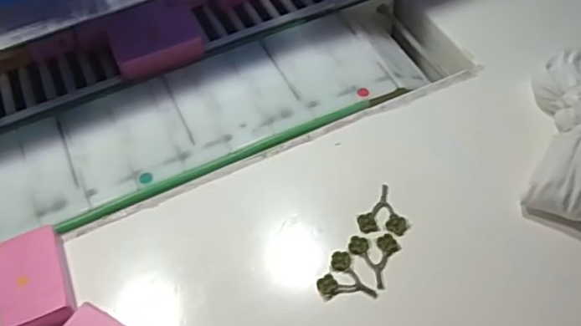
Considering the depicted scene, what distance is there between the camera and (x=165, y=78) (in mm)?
524

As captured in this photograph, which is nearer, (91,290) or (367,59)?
(91,290)

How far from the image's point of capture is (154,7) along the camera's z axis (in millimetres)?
556

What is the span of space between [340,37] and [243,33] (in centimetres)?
9.2

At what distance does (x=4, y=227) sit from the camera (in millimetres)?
439

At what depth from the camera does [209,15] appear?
1.898 feet

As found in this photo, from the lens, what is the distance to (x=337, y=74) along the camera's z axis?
1.674ft

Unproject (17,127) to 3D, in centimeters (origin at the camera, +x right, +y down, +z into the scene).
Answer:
(-23.5, -3.1, 50.3)

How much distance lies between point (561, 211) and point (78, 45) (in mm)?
438

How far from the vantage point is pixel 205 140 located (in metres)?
0.474

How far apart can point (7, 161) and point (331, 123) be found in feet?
0.873

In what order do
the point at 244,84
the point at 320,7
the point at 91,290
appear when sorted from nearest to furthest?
the point at 91,290 → the point at 244,84 → the point at 320,7

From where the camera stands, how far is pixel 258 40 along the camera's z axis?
54.0 centimetres

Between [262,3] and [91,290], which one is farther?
[262,3]

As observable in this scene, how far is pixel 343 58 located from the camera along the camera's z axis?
0.522 metres

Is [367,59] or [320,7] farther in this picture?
[320,7]

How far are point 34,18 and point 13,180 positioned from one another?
13.0 centimetres

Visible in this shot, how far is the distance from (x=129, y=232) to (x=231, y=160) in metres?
0.096

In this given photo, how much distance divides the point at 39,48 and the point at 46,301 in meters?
0.259

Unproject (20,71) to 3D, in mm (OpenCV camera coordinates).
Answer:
(-255, -86, 553)

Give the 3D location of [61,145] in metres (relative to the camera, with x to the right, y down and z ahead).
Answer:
(-0.189, -0.014, 0.483)

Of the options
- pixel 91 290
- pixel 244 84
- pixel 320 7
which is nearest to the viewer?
pixel 91 290

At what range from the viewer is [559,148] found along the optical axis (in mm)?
412
